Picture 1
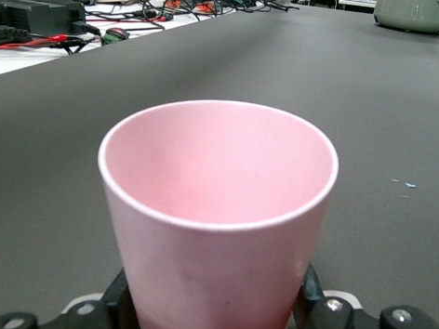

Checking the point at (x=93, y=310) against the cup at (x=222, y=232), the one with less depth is the cup at (x=222, y=232).
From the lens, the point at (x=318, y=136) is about 11.7 cm away.
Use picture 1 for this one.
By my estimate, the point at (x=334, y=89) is 46.1 cm from the camera.
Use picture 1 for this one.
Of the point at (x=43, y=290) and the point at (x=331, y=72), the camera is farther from the point at (x=331, y=72).
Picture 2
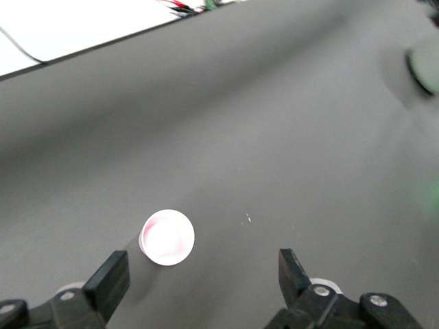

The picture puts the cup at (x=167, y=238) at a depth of 42.3 cm.
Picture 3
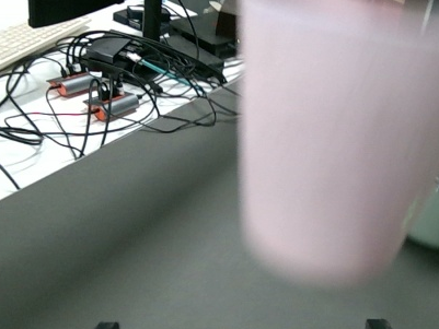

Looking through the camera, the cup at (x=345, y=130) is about 15.9 cm away.
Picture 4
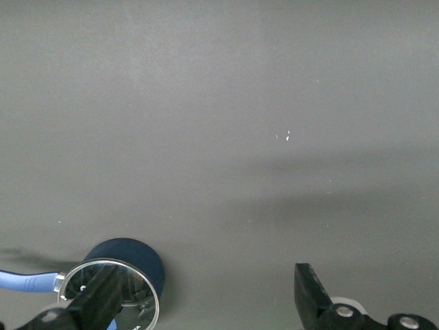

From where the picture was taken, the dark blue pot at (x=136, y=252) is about 54.4 cm away.
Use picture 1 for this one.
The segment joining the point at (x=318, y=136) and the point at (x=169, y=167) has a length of 5.8 cm.
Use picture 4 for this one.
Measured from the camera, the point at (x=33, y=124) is 52.2 cm away.
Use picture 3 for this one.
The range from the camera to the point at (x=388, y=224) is 18.0 cm.
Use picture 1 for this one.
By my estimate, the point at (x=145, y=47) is 59.1 cm from the camera.
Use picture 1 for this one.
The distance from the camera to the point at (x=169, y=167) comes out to 14.1 cm.
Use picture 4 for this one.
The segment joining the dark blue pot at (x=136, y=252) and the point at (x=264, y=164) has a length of 28.1 cm.
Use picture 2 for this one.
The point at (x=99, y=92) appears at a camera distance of 47.3 cm.
